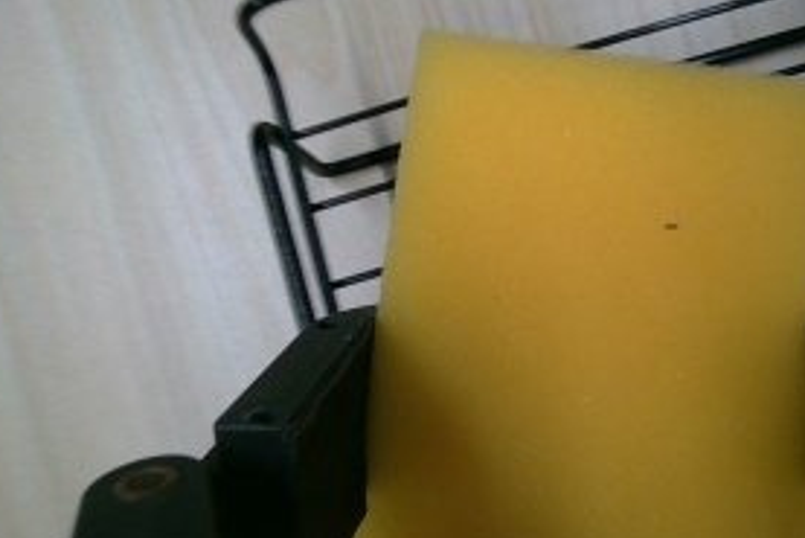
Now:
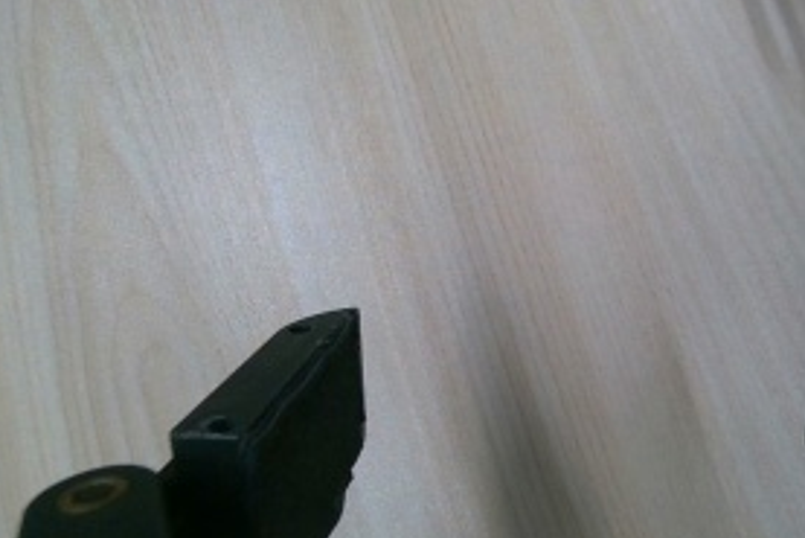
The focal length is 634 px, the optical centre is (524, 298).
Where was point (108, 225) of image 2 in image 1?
out of view
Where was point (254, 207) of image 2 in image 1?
out of view
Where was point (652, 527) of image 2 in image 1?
out of view
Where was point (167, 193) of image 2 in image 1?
out of view
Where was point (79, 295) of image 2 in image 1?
out of view
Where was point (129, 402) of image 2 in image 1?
out of view
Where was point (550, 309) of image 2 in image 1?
out of view
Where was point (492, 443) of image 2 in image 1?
out of view
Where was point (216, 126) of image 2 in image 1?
out of view
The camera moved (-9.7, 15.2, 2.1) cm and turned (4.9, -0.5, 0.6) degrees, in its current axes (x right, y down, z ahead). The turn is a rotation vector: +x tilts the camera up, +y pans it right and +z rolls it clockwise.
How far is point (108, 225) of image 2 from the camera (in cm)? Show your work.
Same point in image 1: out of view, so can't triangulate
Estimated depth ≈ 14.6 cm
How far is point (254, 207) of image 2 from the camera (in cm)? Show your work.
Same point in image 1: out of view, so can't triangulate
Estimated depth ≈ 14.6 cm
